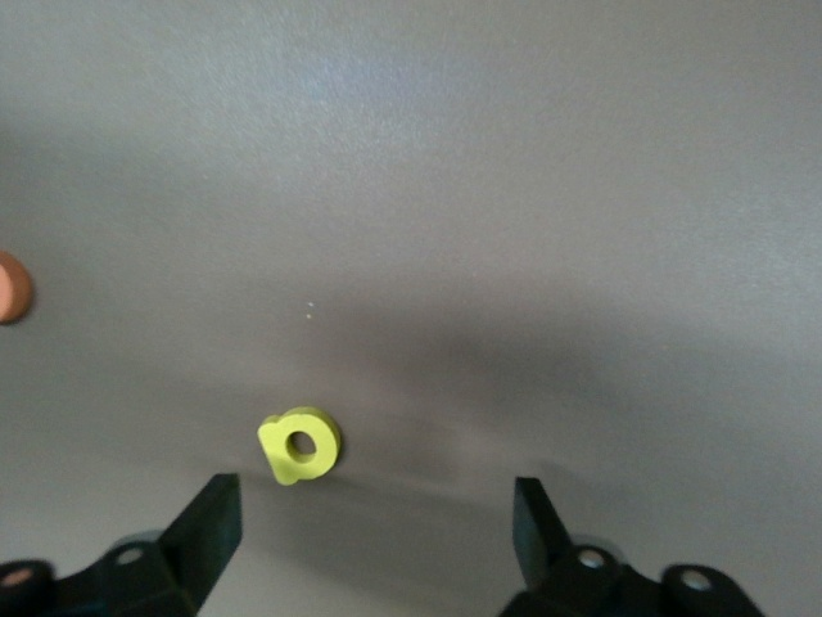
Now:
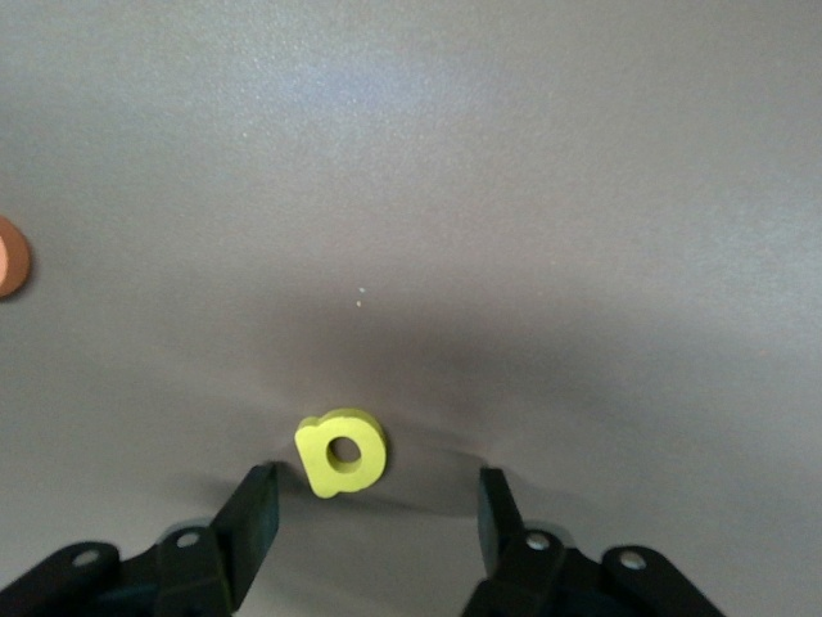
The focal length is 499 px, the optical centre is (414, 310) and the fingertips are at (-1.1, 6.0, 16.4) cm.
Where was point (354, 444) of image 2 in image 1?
[309, 438]
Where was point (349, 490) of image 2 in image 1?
[308, 478]
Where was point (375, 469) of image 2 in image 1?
[328, 460]
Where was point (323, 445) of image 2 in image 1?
[282, 439]
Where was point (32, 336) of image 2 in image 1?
[33, 353]
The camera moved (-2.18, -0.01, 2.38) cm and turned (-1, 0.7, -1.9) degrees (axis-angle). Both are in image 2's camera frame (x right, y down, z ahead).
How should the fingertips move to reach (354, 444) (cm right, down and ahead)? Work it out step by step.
In image 1: (309, 438)
Lens distortion: small
With the camera's turn undone = (309, 438) rotated by (1, -0.7, 1.9) degrees = (299, 425)
Shift in x = 299 - 354 = -55 px
Pixels from centre = 299 - 414 = -115 px
Depth = (focal length × move right - pixels from centre × move ahead) / shift = (499 × (-2.18) - (-115) × 2.38) / (-55) = (-1087.82 - (-273.7)) / (-55) = -814.12 / (-55) = 14.8 cm
Right of the camera = (x - centre x) × depth / focal length = (354 - 414) × 14.8 / 499 = -1.8 cm
Down from the camera = (y - centre y) × depth / focal length = (444 - 310) × 14.8 / 499 = 4.0 cm
From the fingertips = (right, down, depth) - fingertips = (-1.8, 4.0, 14.8) - (-1.1, 6.0, 16.4) = (-0.7, -2.0, -1.6) cm
Between the fingers? no
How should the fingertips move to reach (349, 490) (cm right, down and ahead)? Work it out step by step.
In image 1: (308, 478)
Lens distortion: small
With the camera's turn undone = (308, 478) rotated by (1, -0.7, 1.9) degrees = (297, 465)
Shift in x = 297 - 349 = -52 px
Pixels from centre = 297 - 414 = -117 px
Depth = (focal length × move right - pixels from centre × move ahead) / shift = (499 × (-2.18) - (-117) × 2.38) / (-52) = (-1087.82 - (-278.46)) / (-52) = -809.36 / (-52) = 15.6 cm
Right of the camera = (x - centre x) × depth / focal length = (349 - 414) × 15.6 / 499 = -2.0 cm
Down from the camera = (y - centre y) × depth / focal length = (490 - 310) × 15.6 / 499 = 5.6 cm
From the fingertips = (right, down, depth) - fingertips = (-2.0, 5.6, 15.6) - (-1.1, 6.0, 16.4) = (-0.9, -0.4, -0.8) cm
Between the fingers? yes
